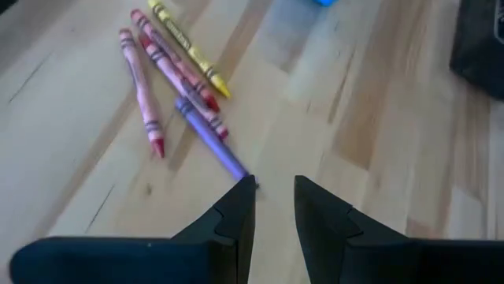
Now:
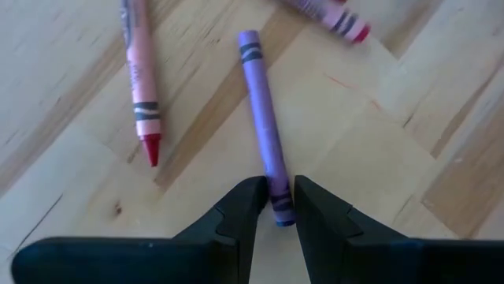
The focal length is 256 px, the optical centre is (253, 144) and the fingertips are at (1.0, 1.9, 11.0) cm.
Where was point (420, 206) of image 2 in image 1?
[331, 156]
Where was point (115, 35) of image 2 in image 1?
[127, 94]
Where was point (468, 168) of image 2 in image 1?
[352, 127]
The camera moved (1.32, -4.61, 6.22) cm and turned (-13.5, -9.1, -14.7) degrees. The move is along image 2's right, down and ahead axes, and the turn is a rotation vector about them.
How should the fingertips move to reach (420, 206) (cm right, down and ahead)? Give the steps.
Match in image 1: (331, 156)
Lens distortion: small
Corrected for the turn = (331, 156) rotated by (13.5, 9.1, 14.7) degrees = (380, 121)
Parallax in y = 121 - 206 = -85 px
Pixels from centre = 121 - 144 = -23 px
Depth = (focal length * move down - pixels from centre * move ahead) / parallax = (256 * (-4.61) - (-23) * 6.22) / (-85) = (-1180.16 - (-143.06)) / (-85) = -1037.1 / (-85) = 12.2 cm
Right of the camera = (x - centre x) * depth / focal length = (420 - 253) * 12.2 / 256 = 8.0 cm
Down from the camera = (y - centre y) * depth / focal length = (206 - 144) * 12.2 / 256 = 3.0 cm
From the fingertips = (right, down, depth) - fingertips = (8.0, 3.0, 12.2) - (1.0, 1.9, 11.0) = (7.0, 1.1, 1.2) cm
Between the fingers? no
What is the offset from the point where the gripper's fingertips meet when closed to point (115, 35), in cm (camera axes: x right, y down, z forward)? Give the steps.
Match in image 1: (127, 94)
Lens distortion: small
Corrected for the turn = (127, 94) rotated by (13.5, 9.1, 14.7) degrees = (190, 6)
Parallax in x = 190 - 115 = 75 px
Pixels from centre = 190 - 253 = -63 px
Depth = (focal length * move right - pixels from centre * move ahead) / parallax = (256 * 1.32 - (-63) * 6.22) / 75 = (337.92 - (-391.86)) / 75 = 729.78 / 75 = 9.7 cm
Right of the camera = (x - centre x) * depth / focal length = (115 - 253) * 9.7 / 256 = -5.2 cm
Down from the camera = (y - centre y) * depth / focal length = (35 - 144) * 9.7 / 256 = -4.1 cm
From the fingertips = (right, down, depth) - fingertips = (-5.2, -4.1, 9.7) - (1.0, 1.9, 11.0) = (-6.2, -6.0, -1.3) cm
Between the fingers? no
